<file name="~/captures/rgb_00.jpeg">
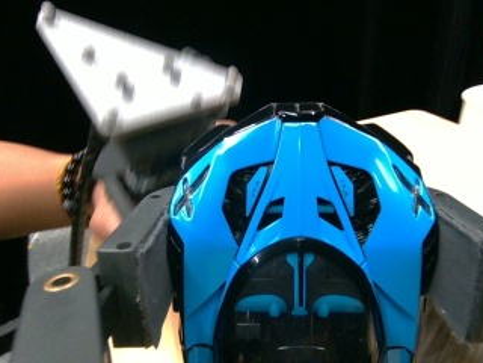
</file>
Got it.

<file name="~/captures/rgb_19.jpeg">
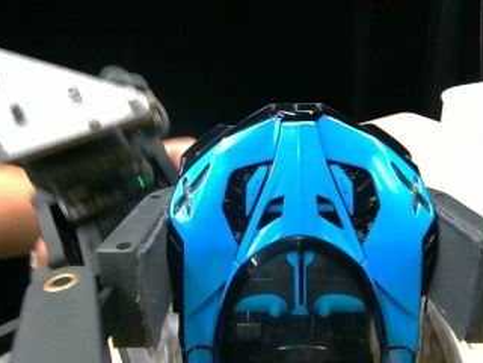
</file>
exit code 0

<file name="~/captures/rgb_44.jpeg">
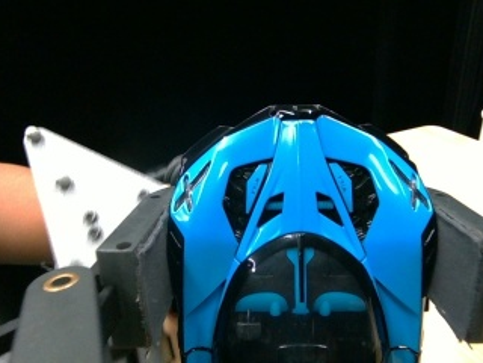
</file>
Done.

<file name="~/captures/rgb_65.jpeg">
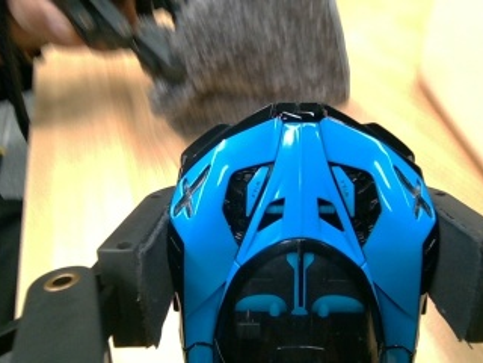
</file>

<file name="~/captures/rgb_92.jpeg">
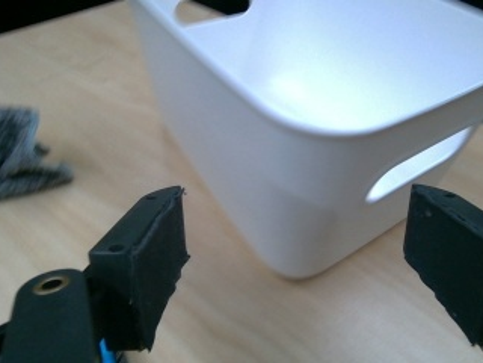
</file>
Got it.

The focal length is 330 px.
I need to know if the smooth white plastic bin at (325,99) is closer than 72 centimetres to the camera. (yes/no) yes
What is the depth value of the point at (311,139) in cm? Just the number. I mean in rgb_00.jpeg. 7.2
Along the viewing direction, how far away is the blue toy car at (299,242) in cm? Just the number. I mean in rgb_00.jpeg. 7.0
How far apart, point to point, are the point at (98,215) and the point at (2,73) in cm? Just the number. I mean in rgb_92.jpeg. 28.4
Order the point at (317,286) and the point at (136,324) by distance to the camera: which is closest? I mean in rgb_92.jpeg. point at (136,324)
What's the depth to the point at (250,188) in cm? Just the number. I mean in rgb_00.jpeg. 7.3
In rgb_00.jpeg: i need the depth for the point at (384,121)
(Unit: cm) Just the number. 59.7
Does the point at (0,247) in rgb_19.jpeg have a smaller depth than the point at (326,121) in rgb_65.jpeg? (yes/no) no
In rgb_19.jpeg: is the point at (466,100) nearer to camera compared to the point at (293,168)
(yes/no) no
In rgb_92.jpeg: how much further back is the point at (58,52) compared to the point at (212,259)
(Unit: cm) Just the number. 21.5
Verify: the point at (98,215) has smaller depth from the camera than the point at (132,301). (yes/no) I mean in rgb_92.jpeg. no
